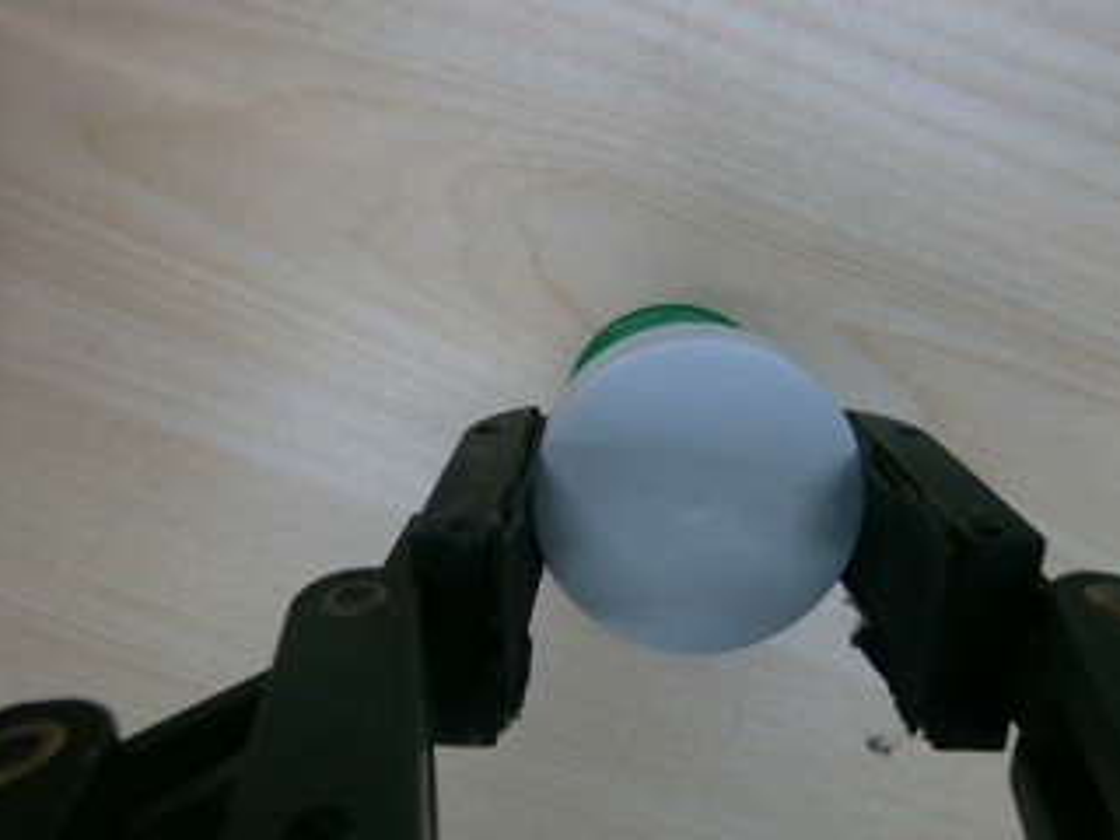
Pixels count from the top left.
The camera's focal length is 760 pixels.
I need the width of the small bottle. Give it in meters. Around 0.039 meters.
Give me the depth of the small bottle. Give it in meters. Around 0.088 meters.
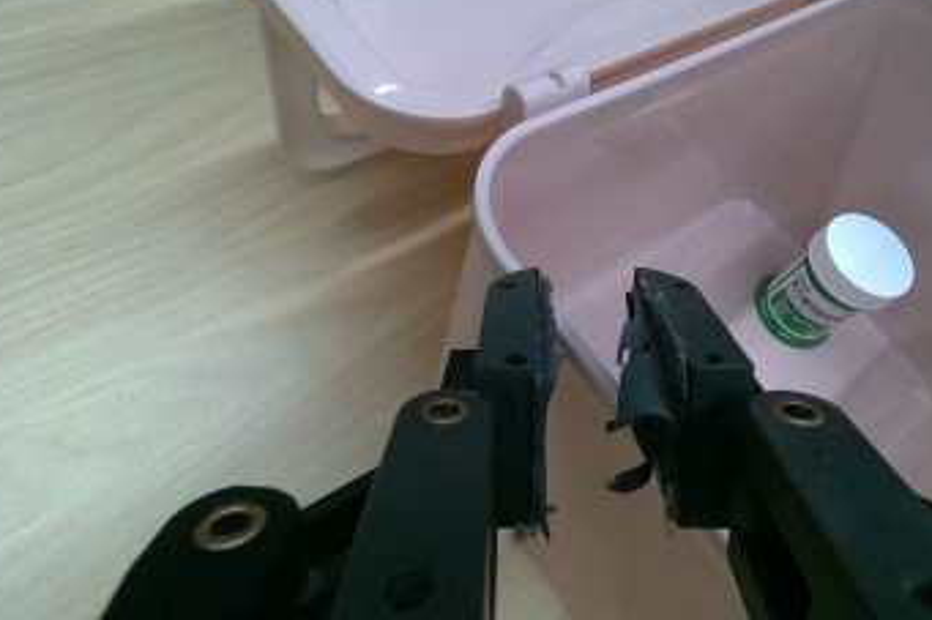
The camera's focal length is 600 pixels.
I need the width of the white cap. Give it in meters. Around 0.038 meters.
Give me the depth of the lid at [416, 36]. Give it in meters. Around 0.186 meters.
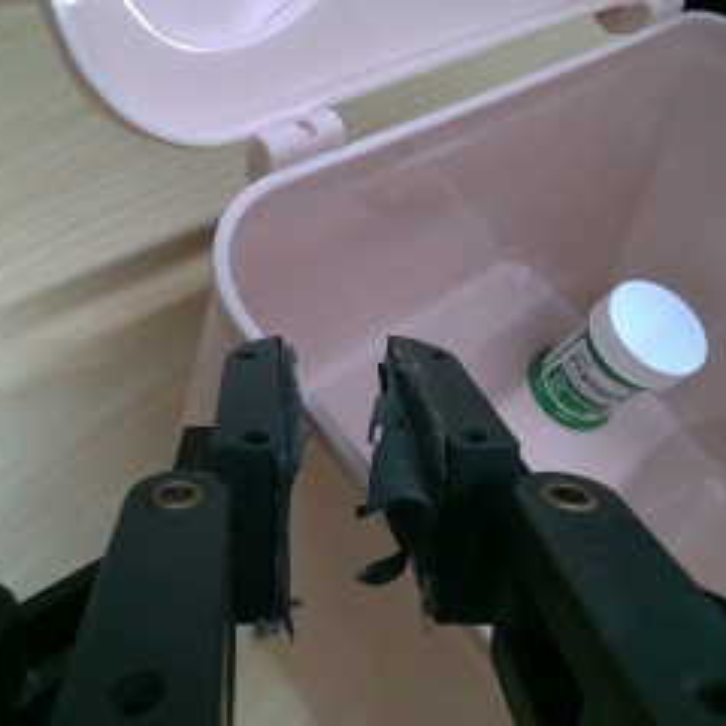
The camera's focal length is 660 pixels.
Give me the depth of the white cap. Give it in meters. Around 0.235 meters.
